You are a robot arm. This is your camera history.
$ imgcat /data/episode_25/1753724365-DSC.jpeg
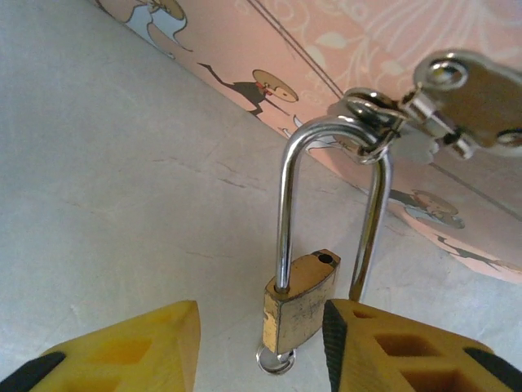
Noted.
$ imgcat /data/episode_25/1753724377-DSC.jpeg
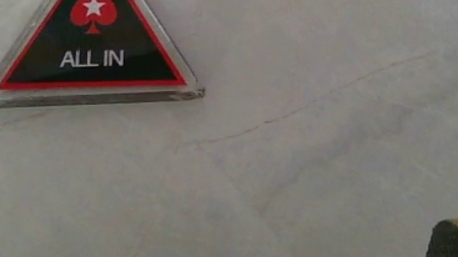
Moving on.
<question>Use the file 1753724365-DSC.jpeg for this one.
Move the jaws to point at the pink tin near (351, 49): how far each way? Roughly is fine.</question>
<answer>Centering the claw on the pink tin near (351, 49) means moving it 1 in right and 3 in up.</answer>
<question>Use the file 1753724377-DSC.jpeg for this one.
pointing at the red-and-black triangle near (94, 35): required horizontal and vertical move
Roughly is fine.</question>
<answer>The end effector points straight at the red-and-black triangle near (94, 35) after shifting 1 in left and 0 in up.</answer>
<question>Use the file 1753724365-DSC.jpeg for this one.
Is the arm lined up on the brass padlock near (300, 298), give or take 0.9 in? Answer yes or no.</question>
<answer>yes</answer>
